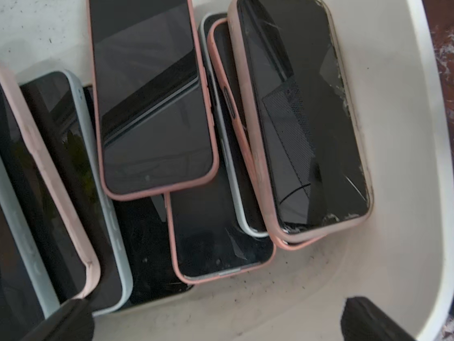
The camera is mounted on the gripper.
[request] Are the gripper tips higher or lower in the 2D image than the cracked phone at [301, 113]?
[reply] lower
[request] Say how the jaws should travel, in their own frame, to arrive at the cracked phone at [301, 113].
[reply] right by 56 millimetres, up by 31 millimetres and forward by 111 millimetres
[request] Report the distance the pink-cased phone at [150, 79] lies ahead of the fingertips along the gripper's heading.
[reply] 116 millimetres
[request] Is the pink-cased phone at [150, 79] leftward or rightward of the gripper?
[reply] left
